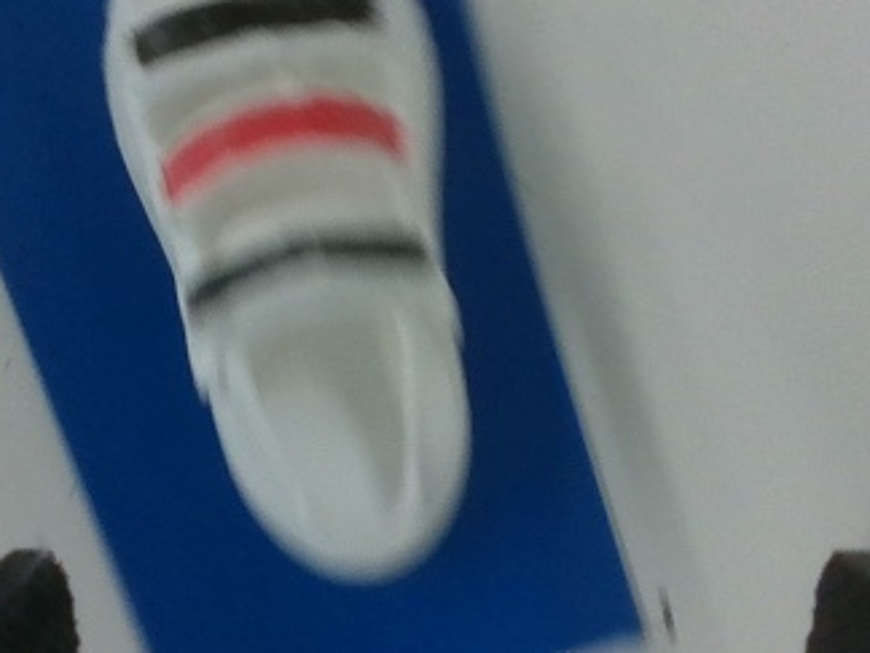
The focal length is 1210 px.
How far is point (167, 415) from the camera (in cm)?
23.3
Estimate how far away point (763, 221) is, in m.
0.233
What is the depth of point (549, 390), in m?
0.235
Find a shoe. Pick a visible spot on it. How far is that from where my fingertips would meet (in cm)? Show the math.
Where the fingertips would meet: pixel (433, 648), depth ≈ 11.9 cm
Shoe: pixel (272, 49), depth ≈ 18.6 cm
Forward = object depth - fingertip depth = 18.6 - 11.9 = 6.7 cm
Right of the fingertips ≈ -2.0 cm
Down from the fingertips ≈ -7.4 cm
Distance = sqrt(forward^2 + right^2 + down^2) = sqrt(6.7^2 + (-2.0)^2 + (-7.4)^2) = 10.2 cm
